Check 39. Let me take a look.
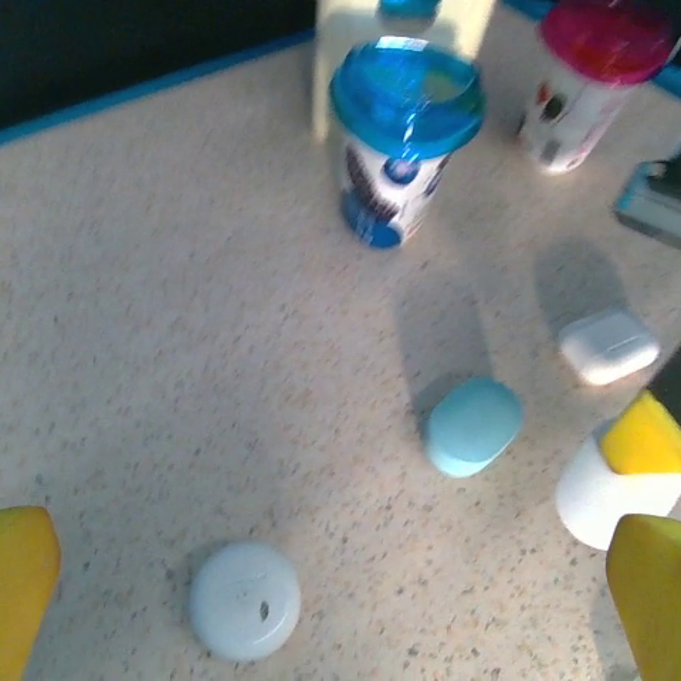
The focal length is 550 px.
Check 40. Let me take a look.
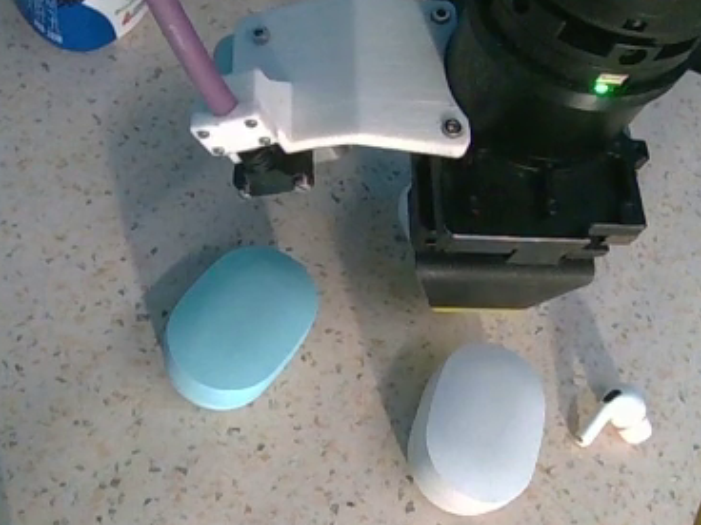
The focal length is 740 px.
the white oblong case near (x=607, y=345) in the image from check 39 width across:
5.7cm
